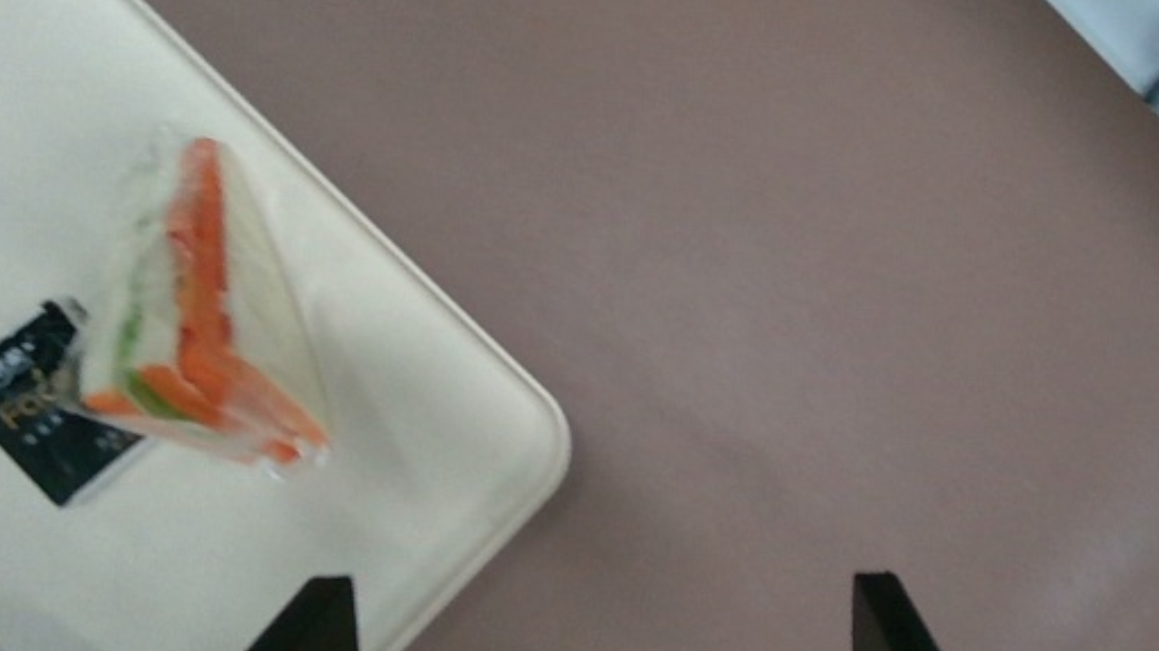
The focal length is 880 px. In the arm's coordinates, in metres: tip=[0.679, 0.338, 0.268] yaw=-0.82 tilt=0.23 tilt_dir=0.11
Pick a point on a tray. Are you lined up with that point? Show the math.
Tray: pixel (100, 602)
Spot straight below the gripper: (575, 425)
Offset right in the picture ~ -0.215 m
Offset up in the picture ~ -0.071 m
Picture right, in the arm's axes = (cos(yaw), sin(yaw)) = (cos(-0.82), sin(-0.82)) = (0.682, -0.731)
Picture up, in the arm's axes = (-sin(yaw), cos(yaw)) = (0.731, 0.682)
Move = offset right * picture right + offset up * picture up = -0.215 * (0.682, -0.731) + (-0.071) * (0.731, 0.682) = (-0.199, 0.109) m
Goal = tip + move = (0.679, 0.338) + (-0.199, 0.109) = (0.480, 0.447) m
Distance to move = sqrt((-0.199)**2 + 0.109**2) = 0.227 m
Lined up (within 0.02 m)? 0.227 >= 0.02, so no
